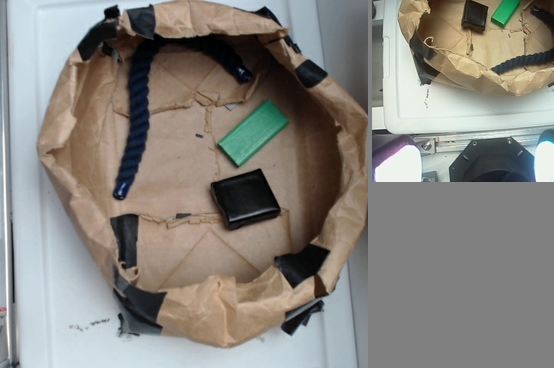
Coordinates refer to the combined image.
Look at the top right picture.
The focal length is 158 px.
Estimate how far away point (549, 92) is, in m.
0.289
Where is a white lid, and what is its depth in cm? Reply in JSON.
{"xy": [490, 108], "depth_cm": 28.9}
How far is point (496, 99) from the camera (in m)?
0.290
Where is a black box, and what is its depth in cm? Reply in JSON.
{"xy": [475, 14], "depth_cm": 27.6}
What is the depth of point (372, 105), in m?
0.305
